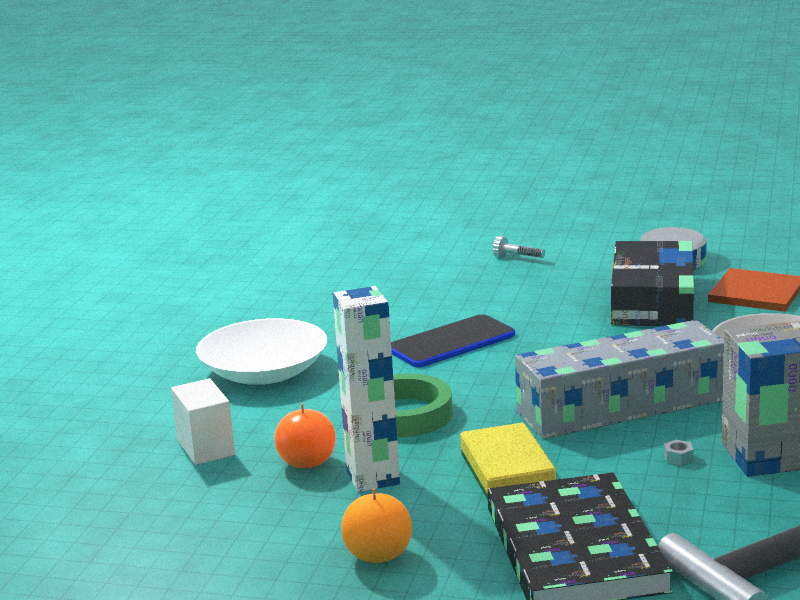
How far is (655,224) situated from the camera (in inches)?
83.06

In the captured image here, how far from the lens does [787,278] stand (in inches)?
73.79

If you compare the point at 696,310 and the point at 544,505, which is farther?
the point at 696,310

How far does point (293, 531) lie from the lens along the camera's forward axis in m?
1.400

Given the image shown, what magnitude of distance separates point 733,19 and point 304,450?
6.900ft

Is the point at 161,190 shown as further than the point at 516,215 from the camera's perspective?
Yes

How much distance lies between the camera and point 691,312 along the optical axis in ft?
5.815

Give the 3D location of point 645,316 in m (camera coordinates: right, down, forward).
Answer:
(0.286, 0.019, 1.784)

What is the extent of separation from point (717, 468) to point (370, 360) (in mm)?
351

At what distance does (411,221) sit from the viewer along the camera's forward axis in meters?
2.179

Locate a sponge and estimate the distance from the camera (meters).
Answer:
[505, 456], 1.458 meters

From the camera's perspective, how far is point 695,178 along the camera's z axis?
7.502 ft

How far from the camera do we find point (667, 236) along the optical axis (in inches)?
77.25

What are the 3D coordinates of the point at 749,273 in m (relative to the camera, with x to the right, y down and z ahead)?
(0.433, -0.033, 1.896)

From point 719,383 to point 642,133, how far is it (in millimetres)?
1004

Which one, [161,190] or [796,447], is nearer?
[796,447]

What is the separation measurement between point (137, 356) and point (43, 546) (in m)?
0.421

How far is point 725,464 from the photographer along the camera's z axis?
4.826 ft

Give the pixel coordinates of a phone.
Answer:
(451, 340)
